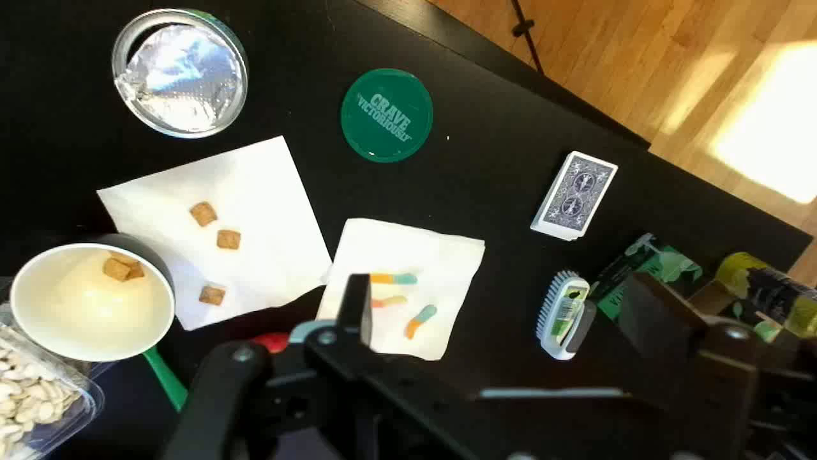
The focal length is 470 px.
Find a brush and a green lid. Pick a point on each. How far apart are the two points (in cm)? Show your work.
Brush: pixel (565, 316), depth ≈ 57.3 cm
Green lid: pixel (385, 115), depth ≈ 43.6 cm
Offset in the image plane ≈ 29.9 cm
Depth offset = 57.3 − 43.6 = 13.7 cm
Distance = √(offset in the image plane² + depth offset²) = √(29.9² + 13.7²) = 32.9 cm
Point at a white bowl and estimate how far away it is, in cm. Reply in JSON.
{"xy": [71, 312], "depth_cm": 40.9}
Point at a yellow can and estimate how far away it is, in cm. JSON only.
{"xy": [773, 296], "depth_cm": 54.5}
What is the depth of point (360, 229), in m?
0.485
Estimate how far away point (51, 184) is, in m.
0.396
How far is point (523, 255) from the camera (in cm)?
55.6
